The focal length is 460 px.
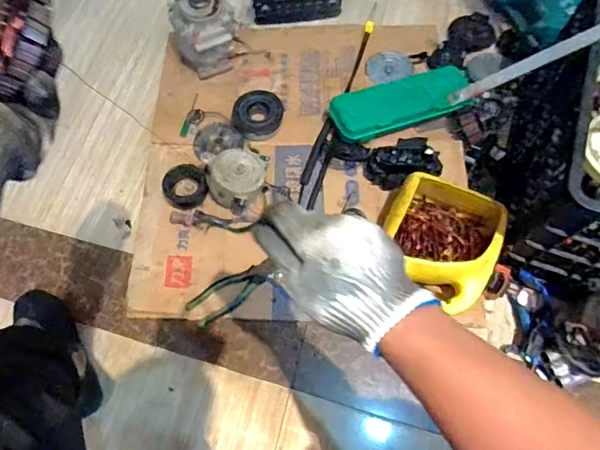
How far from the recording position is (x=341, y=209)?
2.907ft

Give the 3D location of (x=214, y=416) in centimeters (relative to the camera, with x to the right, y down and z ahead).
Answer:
(-14.3, 31.6, 73.9)

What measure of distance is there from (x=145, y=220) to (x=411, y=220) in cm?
50.0

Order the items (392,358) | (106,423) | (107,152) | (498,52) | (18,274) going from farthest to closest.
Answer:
(498,52) > (107,152) > (18,274) > (106,423) > (392,358)

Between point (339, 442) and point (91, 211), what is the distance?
63.3cm

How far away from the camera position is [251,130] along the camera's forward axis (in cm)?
94.9

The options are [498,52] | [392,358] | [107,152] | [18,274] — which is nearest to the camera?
[392,358]

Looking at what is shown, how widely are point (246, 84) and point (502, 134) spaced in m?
0.55

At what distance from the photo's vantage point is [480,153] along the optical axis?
0.94m

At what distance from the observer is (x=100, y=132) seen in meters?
0.97

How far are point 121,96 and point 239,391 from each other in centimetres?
69.9

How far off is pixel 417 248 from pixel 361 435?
0.33 meters

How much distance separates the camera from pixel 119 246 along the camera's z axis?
33.06 inches

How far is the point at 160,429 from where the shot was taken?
0.73 meters

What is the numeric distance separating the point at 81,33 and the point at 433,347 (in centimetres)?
115.5

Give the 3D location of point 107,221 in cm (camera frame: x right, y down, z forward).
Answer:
(-38.9, -0.7, 87.6)

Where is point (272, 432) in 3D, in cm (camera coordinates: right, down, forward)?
(-4.8, 33.9, 74.2)

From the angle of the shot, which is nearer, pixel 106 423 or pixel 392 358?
pixel 392 358

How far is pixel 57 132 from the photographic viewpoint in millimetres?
954

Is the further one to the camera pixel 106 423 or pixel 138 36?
pixel 138 36

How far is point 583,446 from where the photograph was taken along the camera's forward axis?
0.847 feet

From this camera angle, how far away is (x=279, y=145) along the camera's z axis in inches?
37.60

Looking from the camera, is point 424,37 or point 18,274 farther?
point 424,37
